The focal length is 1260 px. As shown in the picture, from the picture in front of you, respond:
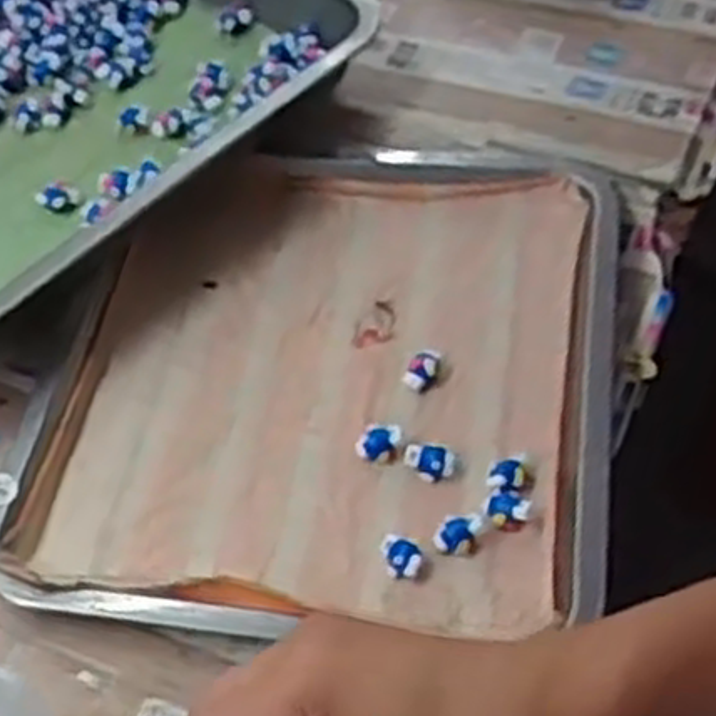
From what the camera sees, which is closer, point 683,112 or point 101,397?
point 101,397

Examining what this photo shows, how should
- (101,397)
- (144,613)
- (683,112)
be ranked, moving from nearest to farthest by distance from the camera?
(144,613)
(101,397)
(683,112)

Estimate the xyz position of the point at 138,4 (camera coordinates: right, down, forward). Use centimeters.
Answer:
(-12.5, -19.7, 72.9)

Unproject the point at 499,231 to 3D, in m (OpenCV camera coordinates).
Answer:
(0.069, -0.061, 0.653)

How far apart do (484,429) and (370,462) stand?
52mm

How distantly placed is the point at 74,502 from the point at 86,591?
0.199 feet

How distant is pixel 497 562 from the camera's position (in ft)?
1.734

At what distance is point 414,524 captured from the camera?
1.776ft

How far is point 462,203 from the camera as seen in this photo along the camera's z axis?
0.667 metres

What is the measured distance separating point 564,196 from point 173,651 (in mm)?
308

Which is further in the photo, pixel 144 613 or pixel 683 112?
pixel 683 112

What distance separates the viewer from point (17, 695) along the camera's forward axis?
423mm

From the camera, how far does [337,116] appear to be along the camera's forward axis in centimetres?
69.3

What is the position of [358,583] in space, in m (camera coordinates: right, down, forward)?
(0.001, 0.094, 0.524)

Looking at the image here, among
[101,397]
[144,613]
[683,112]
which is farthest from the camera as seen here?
[683,112]

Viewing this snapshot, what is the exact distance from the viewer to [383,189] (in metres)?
0.674

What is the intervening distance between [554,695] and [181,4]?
50.1cm

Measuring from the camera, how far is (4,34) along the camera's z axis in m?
0.720

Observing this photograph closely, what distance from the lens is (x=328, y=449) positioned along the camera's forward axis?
22.69 inches

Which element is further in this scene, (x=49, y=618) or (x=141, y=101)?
(x=141, y=101)

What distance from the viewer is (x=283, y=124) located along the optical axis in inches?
27.01

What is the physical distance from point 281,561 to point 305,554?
0.011 m

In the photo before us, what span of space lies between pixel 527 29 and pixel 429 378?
247 millimetres
